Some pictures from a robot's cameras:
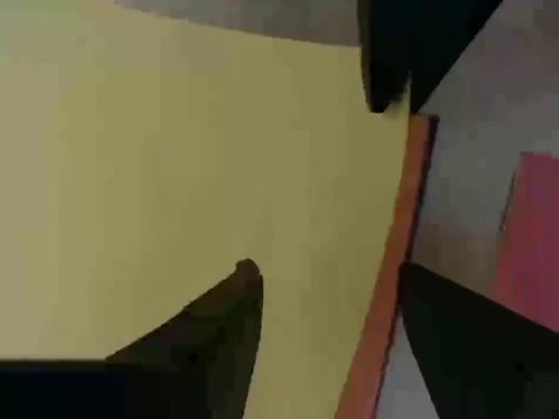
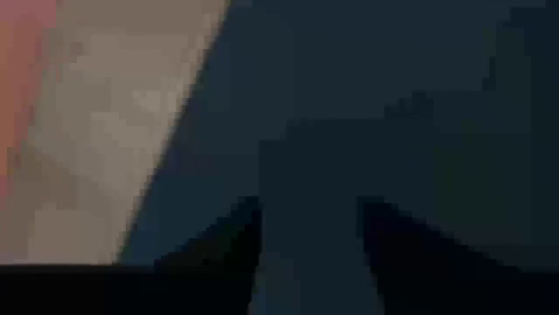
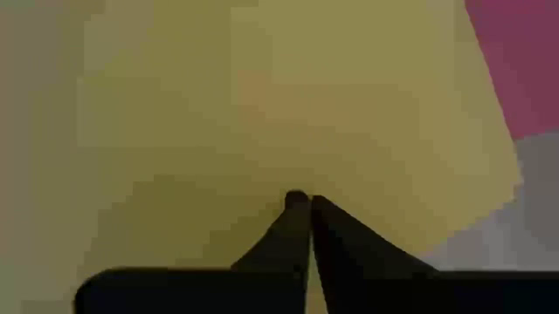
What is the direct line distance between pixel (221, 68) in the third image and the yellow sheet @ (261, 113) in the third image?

0.9 inches

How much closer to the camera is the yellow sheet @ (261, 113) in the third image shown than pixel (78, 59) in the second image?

3.1 inches

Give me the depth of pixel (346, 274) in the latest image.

2.6 inches

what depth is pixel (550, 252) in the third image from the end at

4.5 inches

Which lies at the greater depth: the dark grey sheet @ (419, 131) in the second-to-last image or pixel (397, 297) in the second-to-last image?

the dark grey sheet @ (419, 131) in the second-to-last image

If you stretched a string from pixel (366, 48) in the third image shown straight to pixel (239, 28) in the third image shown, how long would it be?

2.0 inches

